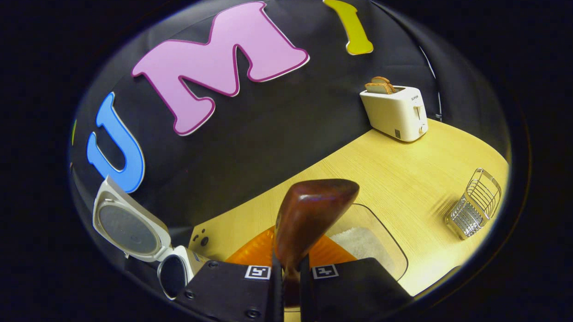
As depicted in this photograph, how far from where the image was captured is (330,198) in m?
0.06

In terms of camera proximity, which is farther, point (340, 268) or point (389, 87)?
point (389, 87)

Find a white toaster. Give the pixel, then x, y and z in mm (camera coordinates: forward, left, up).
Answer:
(397, 113), at (302, -301, 149)

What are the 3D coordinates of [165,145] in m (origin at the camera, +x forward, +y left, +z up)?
(0.284, 0.308, 0.046)

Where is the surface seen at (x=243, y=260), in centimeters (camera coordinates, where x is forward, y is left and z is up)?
(7.4, 2.8, -7.3)

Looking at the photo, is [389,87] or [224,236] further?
[224,236]

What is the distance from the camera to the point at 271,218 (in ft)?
1.34

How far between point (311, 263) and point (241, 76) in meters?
0.35

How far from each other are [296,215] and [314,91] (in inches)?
14.81

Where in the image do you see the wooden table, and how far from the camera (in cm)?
(404, 168), 29.7 cm

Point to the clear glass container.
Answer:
[390, 244]

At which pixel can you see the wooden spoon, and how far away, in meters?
(312, 212), 0.058 meters

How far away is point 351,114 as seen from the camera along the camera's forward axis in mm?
434

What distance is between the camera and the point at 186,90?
229 mm

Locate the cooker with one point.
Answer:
(176, 274)

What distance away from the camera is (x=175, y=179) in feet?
1.18

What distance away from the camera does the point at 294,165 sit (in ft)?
1.58

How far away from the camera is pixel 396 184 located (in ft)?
0.91

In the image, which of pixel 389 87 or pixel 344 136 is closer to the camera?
pixel 389 87

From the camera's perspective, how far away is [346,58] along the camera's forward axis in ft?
0.99

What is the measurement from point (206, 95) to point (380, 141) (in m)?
0.53

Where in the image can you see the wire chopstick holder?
[475, 203]

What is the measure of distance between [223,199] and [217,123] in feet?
1.04
